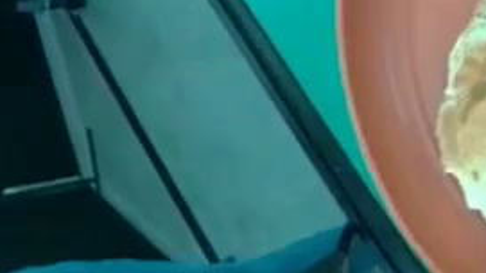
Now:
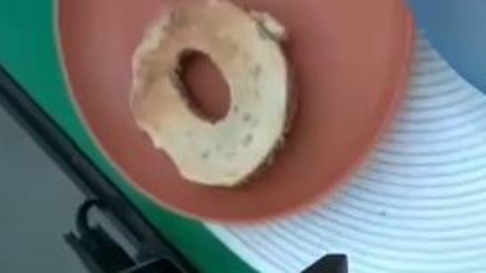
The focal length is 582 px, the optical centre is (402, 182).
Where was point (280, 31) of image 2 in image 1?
out of view
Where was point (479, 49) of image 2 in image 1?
out of view
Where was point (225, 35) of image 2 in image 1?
out of view
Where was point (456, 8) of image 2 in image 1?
out of view
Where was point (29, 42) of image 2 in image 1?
out of view
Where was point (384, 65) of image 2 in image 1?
out of view
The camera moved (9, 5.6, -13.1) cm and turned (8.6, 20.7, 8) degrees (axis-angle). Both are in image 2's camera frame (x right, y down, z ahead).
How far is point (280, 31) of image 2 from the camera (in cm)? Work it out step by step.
Match in image 1: out of view, so can't triangulate
Depth by eye ≈ 28.1 cm
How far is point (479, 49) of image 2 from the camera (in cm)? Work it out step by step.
Match in image 1: out of view, so can't triangulate
Depth by eye ≈ 21.9 cm
